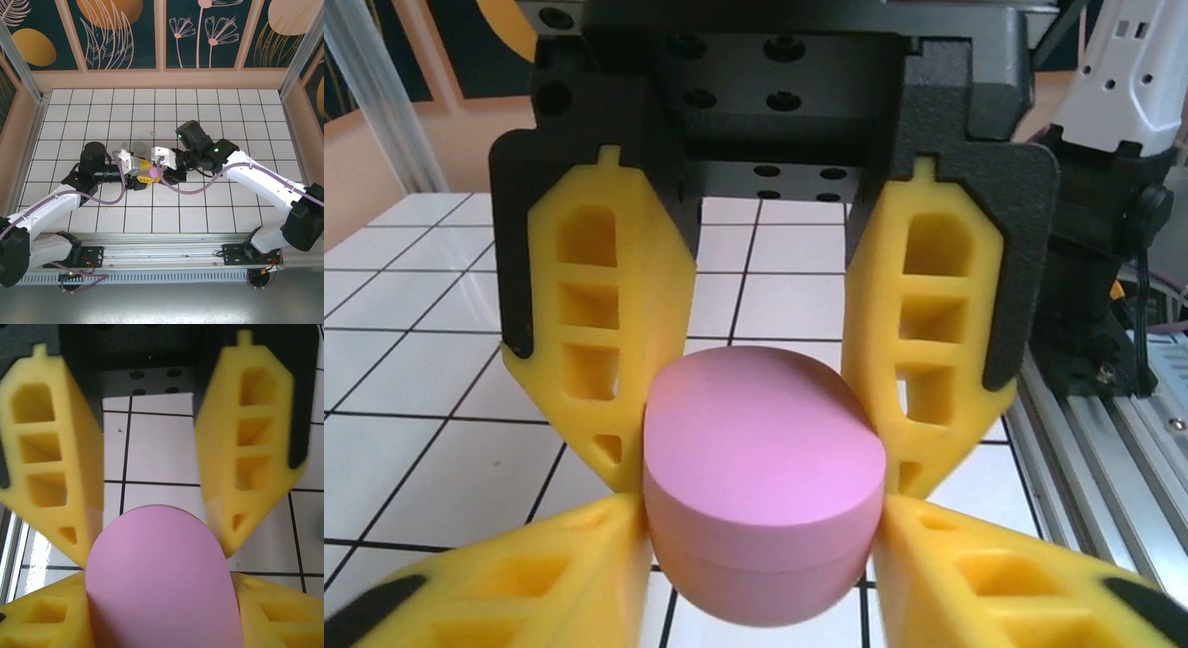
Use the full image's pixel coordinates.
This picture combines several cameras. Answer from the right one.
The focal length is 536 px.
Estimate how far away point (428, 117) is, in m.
0.725
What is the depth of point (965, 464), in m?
0.335
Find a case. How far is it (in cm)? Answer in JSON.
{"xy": [762, 461], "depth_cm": 8.2}
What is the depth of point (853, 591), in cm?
27.9
